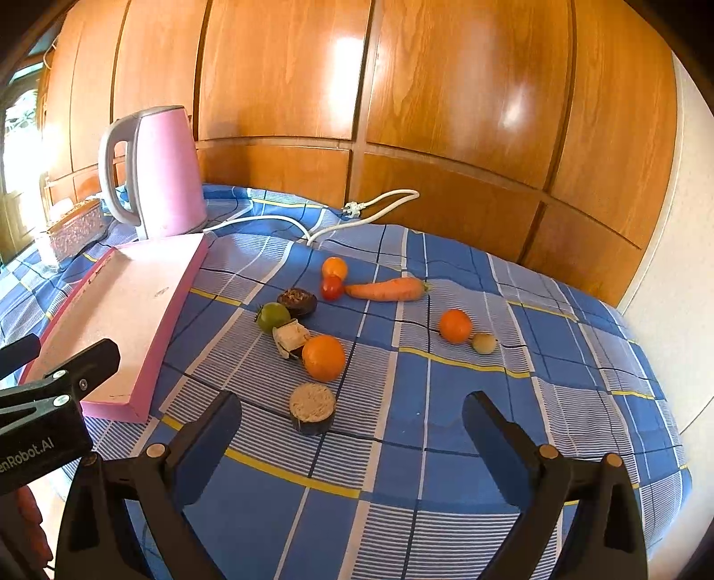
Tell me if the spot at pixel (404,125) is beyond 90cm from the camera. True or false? False
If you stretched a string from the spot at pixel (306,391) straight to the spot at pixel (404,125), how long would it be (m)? 0.459m
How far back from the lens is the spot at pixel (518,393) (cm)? 24.1cm
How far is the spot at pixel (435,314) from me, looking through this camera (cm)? 33.2cm
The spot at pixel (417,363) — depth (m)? 0.265m
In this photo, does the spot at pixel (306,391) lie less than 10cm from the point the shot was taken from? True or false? False
